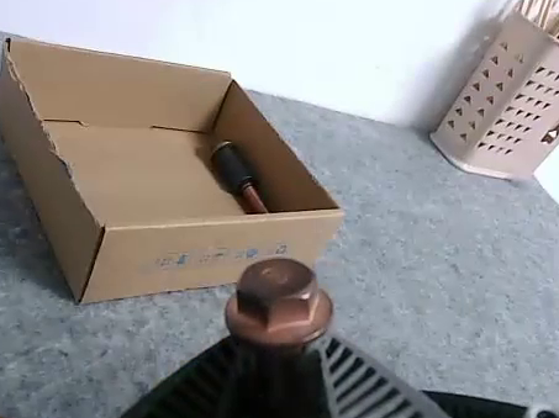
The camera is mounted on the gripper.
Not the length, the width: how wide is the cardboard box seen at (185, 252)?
About 162 millimeters
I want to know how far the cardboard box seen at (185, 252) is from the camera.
About 273 millimeters
